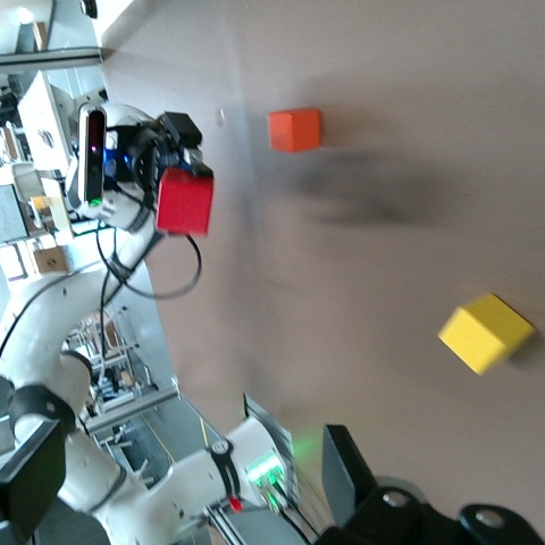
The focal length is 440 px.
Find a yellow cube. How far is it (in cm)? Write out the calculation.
Location: (483, 332)
Edge pixels: (459, 357), (509, 307)
Size in pixels = sqrt((509 - 459)**2 + (357 - 307)**2) = 71 px
Real size ~ 6.6 cm
Depth = focal length * real size / size in pixels = 440 * 6.6 / 71 = 40.9 cm
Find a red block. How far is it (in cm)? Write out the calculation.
Location: (185, 195)
Edge pixels: (182, 233), (188, 172)
Size in pixels = sqrt((188 - 182)**2 + (233 - 172)**2) = 61 px
Real size ~ 6.8 cm
Depth = focal length * real size / size in pixels = 440 * 6.8 / 61 = 49.0 cm
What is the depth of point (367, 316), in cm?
60.2
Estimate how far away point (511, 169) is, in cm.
38.3
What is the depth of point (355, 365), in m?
0.65
